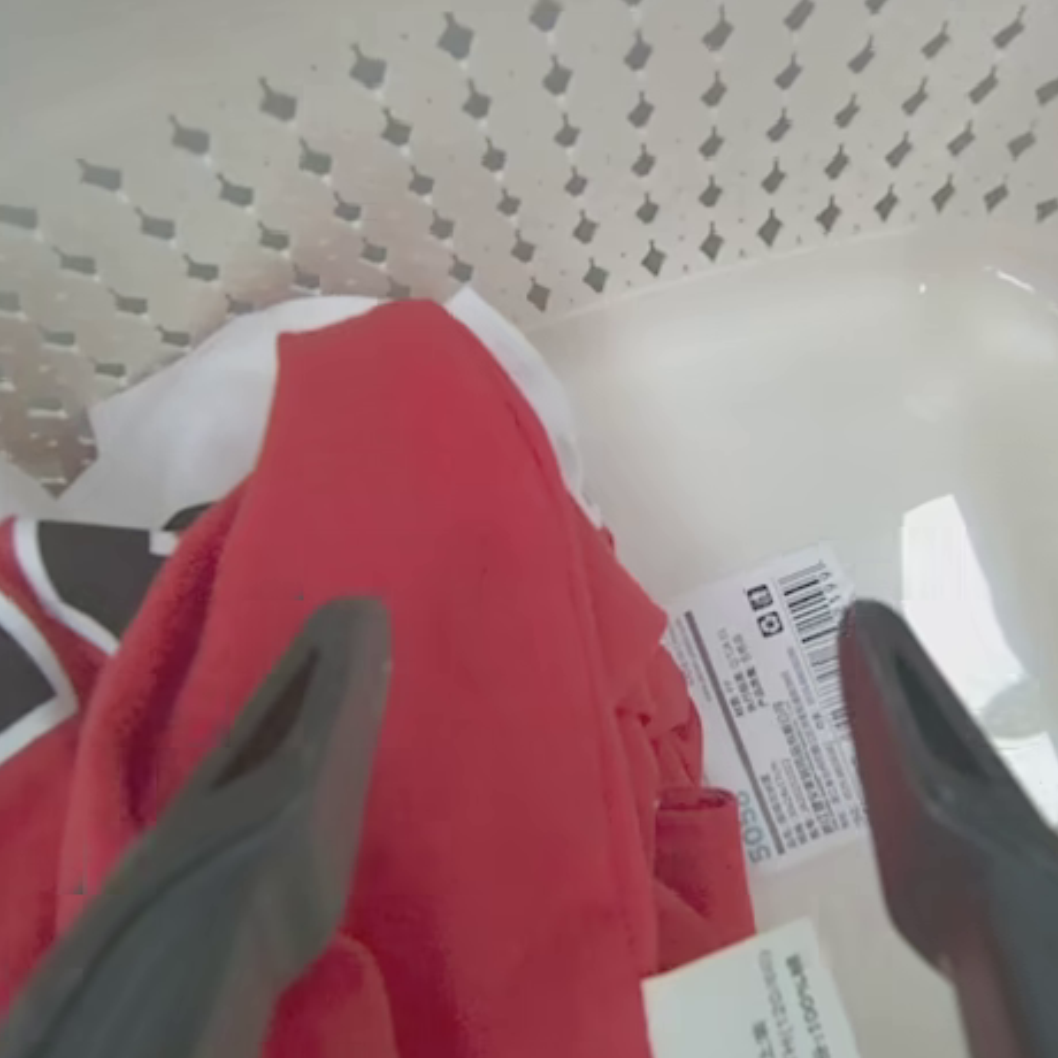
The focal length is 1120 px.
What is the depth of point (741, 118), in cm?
22.3
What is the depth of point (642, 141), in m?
0.221
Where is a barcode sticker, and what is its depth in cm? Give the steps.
Pixel: (755, 622)
Opposite edges: (745, 573), (830, 843)
Size in the image = sqrt((830 - 745)^2 + (843 - 573)^2) = 283 px
Real size ≈ 6.8 cm
Depth = focal length * real size / size in the image = 1120 * 6.8 / 283 = 26.9 cm
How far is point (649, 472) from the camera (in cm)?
27.0
